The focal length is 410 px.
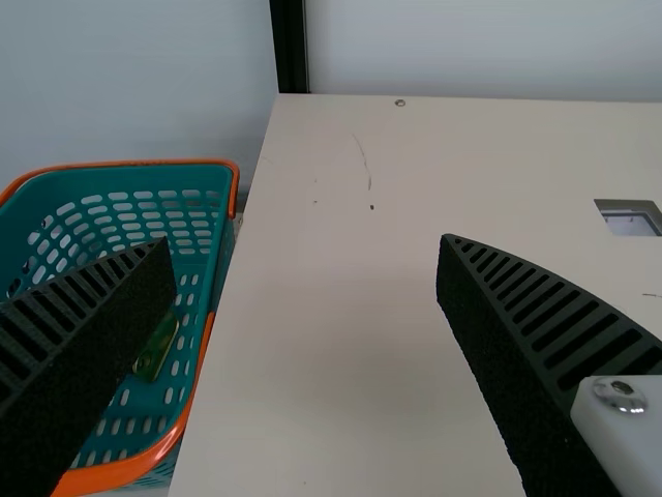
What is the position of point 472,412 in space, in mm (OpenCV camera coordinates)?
(100, 121, 284)

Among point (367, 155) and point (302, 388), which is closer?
point (302, 388)

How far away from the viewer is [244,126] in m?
0.64

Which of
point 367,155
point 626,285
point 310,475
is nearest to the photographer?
point 310,475

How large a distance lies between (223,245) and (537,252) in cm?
30.5

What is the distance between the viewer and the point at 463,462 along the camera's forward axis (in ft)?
0.86

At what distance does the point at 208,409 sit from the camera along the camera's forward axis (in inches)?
11.15

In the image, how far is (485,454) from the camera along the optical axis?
0.869 ft

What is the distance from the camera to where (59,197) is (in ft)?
1.61

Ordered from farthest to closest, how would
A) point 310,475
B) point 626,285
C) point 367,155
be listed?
1. point 367,155
2. point 626,285
3. point 310,475

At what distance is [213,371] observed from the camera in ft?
0.99

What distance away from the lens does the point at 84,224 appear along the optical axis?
52.4cm

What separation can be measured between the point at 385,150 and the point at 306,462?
0.34m

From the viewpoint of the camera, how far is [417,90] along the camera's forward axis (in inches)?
24.02

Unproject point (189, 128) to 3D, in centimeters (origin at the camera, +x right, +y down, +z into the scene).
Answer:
(-22.6, -18.1, 64.3)

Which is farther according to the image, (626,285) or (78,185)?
(78,185)

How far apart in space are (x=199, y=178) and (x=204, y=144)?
0.615ft

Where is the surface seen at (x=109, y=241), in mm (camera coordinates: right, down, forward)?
(-304, 0, 550)

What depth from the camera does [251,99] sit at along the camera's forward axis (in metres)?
0.61

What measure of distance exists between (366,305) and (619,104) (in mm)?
489

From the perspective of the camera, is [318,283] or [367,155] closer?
[318,283]

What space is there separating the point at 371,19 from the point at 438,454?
1.672 ft

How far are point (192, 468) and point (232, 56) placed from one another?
50.7 centimetres
